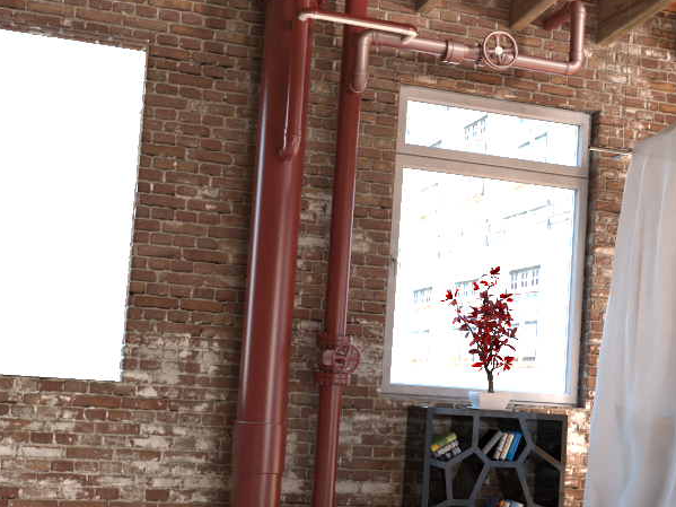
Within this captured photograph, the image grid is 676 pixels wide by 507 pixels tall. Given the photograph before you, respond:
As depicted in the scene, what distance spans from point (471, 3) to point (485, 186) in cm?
107

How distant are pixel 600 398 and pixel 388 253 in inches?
63.5

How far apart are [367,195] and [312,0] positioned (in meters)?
1.09

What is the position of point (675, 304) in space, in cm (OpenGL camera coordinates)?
(141, -21, -414)

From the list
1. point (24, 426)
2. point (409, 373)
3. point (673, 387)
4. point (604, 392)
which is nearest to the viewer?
point (673, 387)

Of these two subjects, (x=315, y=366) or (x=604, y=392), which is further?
(x=315, y=366)

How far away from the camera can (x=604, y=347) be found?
4476 millimetres

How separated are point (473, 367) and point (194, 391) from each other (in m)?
1.65

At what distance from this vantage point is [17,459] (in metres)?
4.94

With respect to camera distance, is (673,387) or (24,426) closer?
(673,387)

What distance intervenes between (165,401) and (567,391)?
7.90 ft

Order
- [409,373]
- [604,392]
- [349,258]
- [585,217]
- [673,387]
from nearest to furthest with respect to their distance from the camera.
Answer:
[673,387] < [604,392] < [349,258] < [409,373] < [585,217]

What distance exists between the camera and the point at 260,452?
4.96 metres

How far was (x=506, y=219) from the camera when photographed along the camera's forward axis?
19.5 ft

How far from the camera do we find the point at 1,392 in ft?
16.2

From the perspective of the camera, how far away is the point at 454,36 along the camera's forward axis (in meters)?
5.86

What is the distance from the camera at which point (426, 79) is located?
5785 millimetres

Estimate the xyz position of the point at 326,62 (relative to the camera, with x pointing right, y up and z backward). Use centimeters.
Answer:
(-7, 106, -562)

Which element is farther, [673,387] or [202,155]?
[202,155]

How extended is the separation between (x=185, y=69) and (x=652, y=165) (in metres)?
2.49

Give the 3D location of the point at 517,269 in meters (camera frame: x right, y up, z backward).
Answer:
(1.07, -0.10, -5.93)

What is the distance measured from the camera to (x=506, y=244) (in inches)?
233

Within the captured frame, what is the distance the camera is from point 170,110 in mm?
5351
